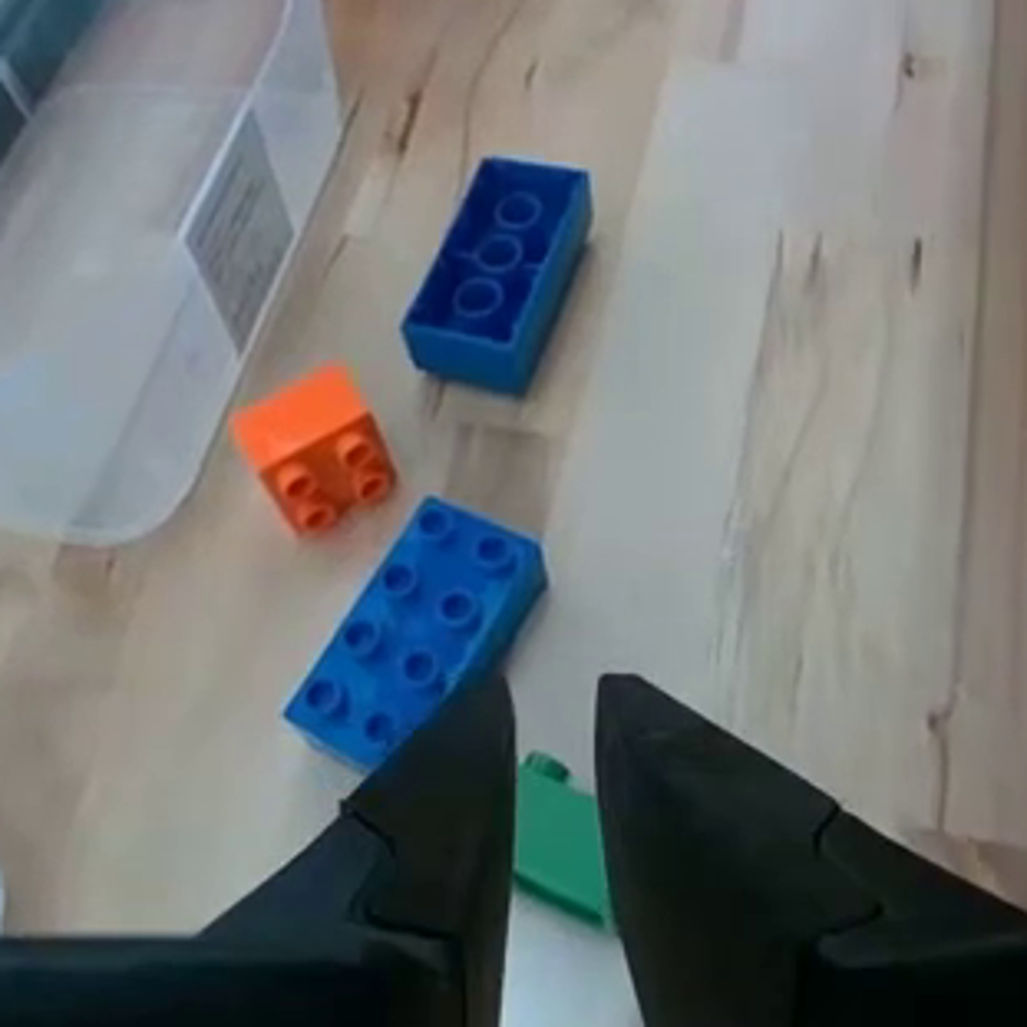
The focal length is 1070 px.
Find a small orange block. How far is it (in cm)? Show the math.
Pixel: (312, 444)
Endpoints: (284, 391), (347, 510)
Span in pixels = sqrt((347 - 284)**2 + (510 - 391)**2) = 135 px
Real span ~ 3.6 cm
Distance = focal length * real span / span in pixels = 1070 * 3.6 / 135 = 28.5 cm
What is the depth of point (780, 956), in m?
0.06
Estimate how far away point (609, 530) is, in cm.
27.1
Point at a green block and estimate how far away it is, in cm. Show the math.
Pixel: (559, 873)
Endpoints: (543, 753), (566, 909)
Span in pixels = sqrt((566 - 543)**2 + (909 - 753)**2) = 158 px
Real span ~ 3.1 cm
Distance = focal length * real span / span in pixels = 1070 * 3.1 / 158 = 21.0 cm
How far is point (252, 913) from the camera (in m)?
0.06
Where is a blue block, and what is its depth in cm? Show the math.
Pixel: (480, 321)
Endpoints: (444, 247), (564, 295)
Span in pixels = sqrt((564 - 444)**2 + (295 - 247)**2) = 129 px
Real span ~ 3.6 cm
Distance = focal length * real span / span in pixels = 1070 * 3.6 / 129 = 29.9 cm
